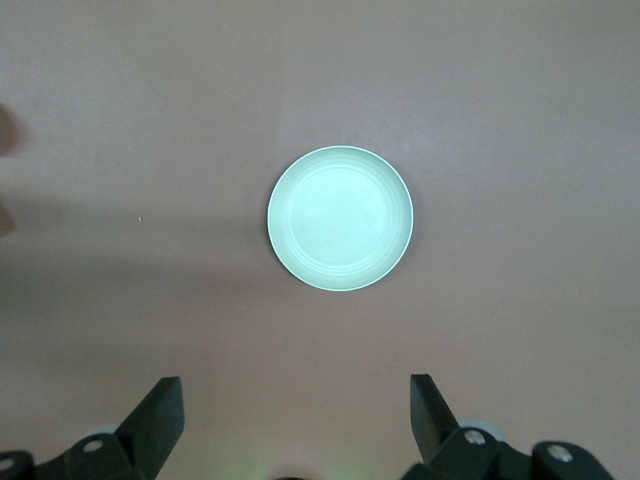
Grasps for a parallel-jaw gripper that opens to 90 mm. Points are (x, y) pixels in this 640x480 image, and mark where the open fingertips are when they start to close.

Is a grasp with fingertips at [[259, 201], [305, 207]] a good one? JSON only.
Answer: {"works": true}

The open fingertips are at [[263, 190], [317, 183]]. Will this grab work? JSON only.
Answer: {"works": false, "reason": "slips"}

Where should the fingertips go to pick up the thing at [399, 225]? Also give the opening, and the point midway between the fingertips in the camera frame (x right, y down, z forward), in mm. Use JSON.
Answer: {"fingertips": [[273, 255], [322, 228]], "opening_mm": 90, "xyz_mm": [-39, 1, 618]}

